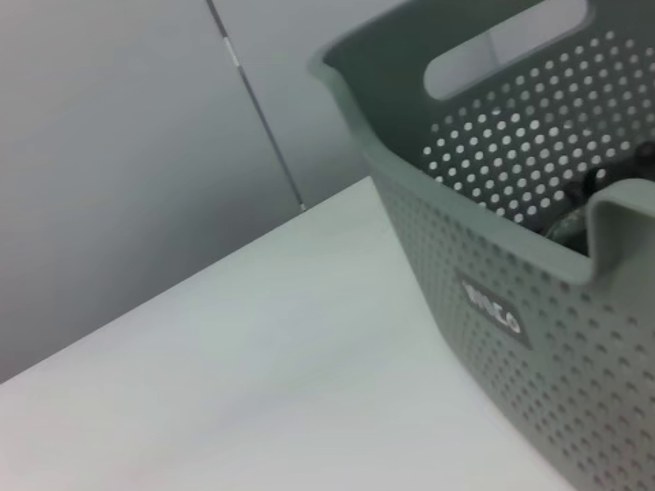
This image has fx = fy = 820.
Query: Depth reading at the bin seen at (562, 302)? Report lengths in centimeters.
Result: 27.2
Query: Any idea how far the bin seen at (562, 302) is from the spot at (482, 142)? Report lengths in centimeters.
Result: 24.6
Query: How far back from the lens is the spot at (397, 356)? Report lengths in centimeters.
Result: 50.8
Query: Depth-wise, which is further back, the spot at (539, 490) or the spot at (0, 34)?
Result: spot at (0, 34)
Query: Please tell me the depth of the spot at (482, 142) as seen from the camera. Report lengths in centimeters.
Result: 50.5
